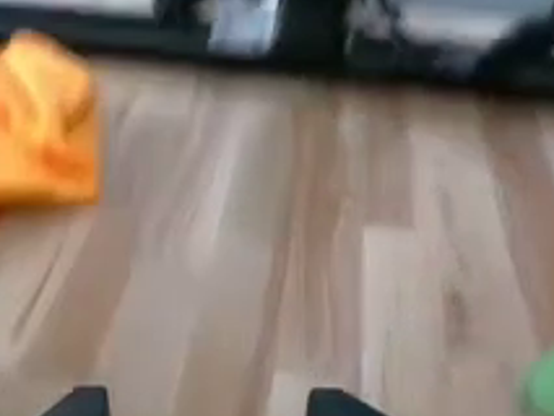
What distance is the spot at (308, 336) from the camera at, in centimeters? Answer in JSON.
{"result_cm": 45.3}
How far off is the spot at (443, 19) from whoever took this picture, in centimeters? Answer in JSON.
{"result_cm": 83.6}
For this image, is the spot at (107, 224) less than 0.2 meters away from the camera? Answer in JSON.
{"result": false}
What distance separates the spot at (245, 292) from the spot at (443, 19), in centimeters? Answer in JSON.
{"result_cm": 45.4}
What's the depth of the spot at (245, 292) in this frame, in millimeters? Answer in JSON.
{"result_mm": 477}
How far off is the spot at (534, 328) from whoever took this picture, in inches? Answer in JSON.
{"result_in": 18.8}
